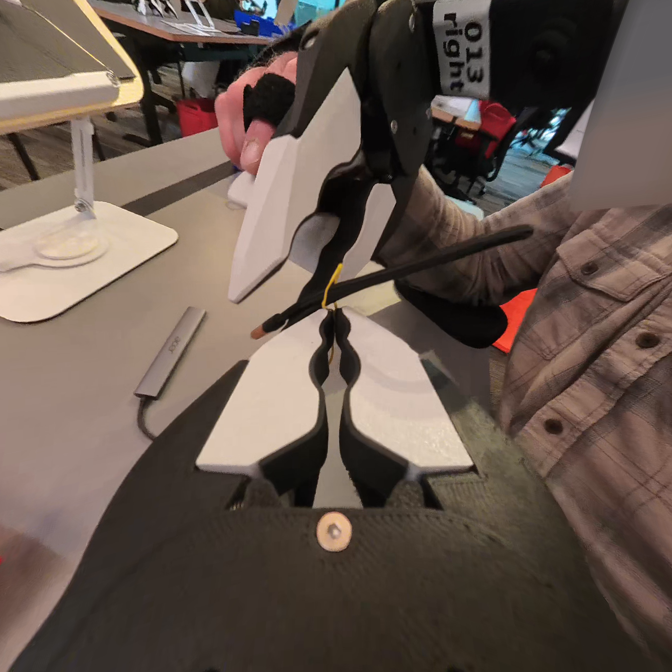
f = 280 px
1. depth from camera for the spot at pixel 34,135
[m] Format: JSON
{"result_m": 2.011}
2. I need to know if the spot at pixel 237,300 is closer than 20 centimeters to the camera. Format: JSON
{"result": true}
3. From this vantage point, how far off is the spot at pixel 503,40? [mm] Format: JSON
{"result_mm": 118}
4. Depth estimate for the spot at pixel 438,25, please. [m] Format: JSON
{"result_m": 0.131}
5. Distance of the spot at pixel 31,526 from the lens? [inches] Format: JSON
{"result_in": 7.8}
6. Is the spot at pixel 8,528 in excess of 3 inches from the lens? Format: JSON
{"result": true}
